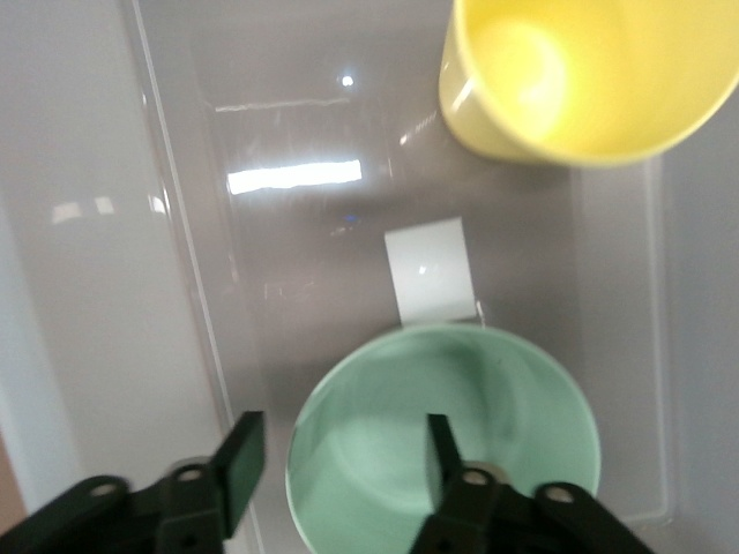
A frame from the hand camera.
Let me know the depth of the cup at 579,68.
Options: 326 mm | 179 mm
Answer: 179 mm
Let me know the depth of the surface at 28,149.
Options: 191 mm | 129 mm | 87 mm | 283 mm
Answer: 191 mm
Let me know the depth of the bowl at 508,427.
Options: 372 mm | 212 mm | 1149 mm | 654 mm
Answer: 212 mm
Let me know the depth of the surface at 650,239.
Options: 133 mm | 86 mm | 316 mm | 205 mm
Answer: 205 mm
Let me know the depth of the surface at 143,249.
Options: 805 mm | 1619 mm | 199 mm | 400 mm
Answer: 199 mm
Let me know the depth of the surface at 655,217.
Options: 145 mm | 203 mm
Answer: 203 mm
